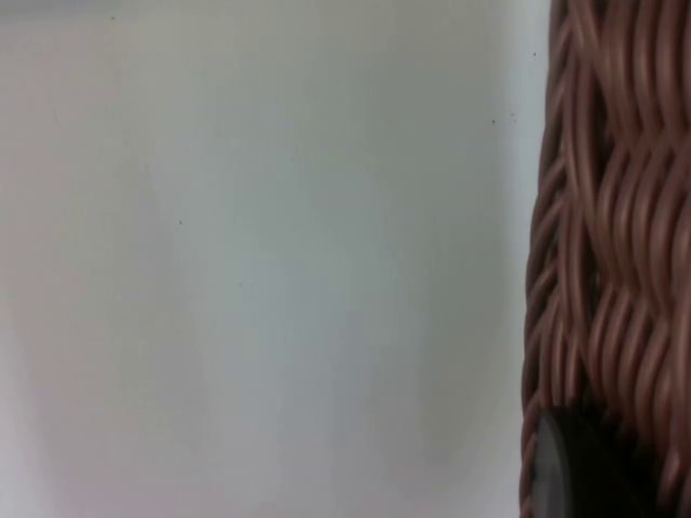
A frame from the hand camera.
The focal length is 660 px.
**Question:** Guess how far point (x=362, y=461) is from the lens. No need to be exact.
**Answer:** 28 centimeters

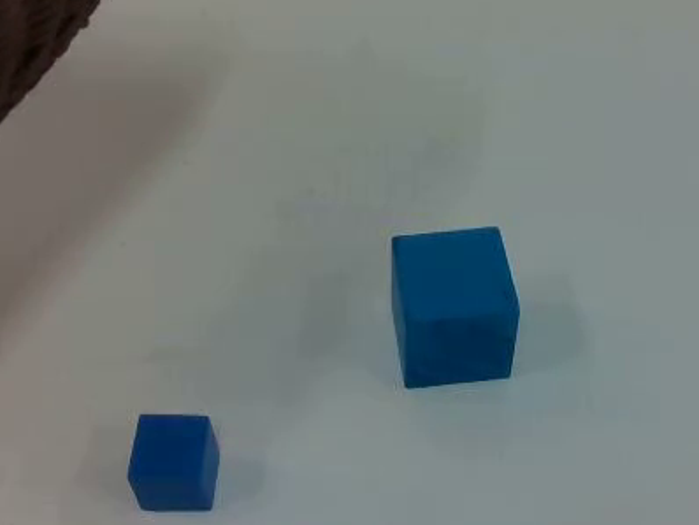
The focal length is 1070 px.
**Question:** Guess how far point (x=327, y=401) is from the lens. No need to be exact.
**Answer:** 48 centimeters

